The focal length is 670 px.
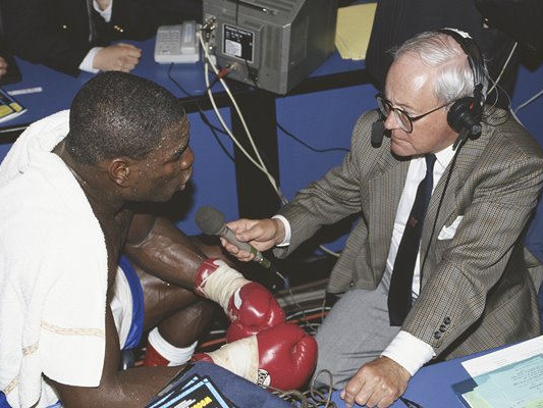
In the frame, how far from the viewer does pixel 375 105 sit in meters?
2.57

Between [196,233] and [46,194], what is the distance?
3.91ft

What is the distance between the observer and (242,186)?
8.64ft

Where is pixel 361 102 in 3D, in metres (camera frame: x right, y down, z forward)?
(0.34, -0.39, 2.56)

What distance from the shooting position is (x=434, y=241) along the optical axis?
1.89 meters

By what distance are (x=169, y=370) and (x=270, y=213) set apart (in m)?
1.23

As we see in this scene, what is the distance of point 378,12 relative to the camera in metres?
2.27

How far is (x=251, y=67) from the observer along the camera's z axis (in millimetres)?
2308

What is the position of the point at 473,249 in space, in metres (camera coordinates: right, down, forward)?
(0.52, 0.12, 1.73)

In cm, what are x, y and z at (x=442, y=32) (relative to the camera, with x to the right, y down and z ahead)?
(43, -44, 169)

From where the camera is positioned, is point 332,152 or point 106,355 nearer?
point 106,355

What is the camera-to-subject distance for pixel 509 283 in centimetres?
198

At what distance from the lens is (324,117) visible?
8.40ft

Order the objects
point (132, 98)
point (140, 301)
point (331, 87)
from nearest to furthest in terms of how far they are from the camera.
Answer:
1. point (132, 98)
2. point (140, 301)
3. point (331, 87)

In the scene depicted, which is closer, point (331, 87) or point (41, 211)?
point (41, 211)

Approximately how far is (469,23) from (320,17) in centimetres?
50

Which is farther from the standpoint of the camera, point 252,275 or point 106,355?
point 252,275

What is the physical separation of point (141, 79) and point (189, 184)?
3.55ft

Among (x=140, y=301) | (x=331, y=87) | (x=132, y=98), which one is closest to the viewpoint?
(x=132, y=98)

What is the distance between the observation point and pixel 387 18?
2237mm

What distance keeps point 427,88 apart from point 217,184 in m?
1.16

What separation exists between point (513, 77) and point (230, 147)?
42.0 inches

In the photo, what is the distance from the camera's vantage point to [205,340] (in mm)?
2623
